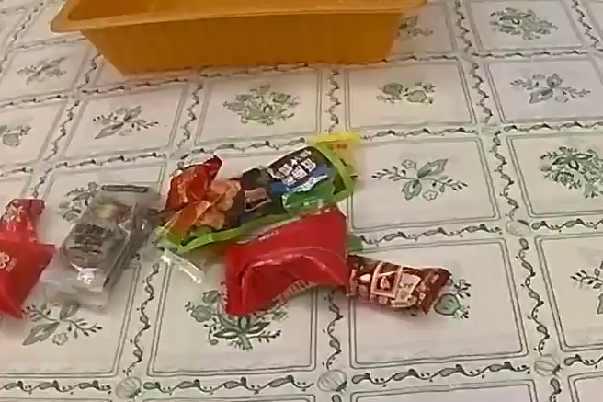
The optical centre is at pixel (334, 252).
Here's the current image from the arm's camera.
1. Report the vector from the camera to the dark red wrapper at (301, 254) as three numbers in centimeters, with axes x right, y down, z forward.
(-2.0, -0.1, 32.7)
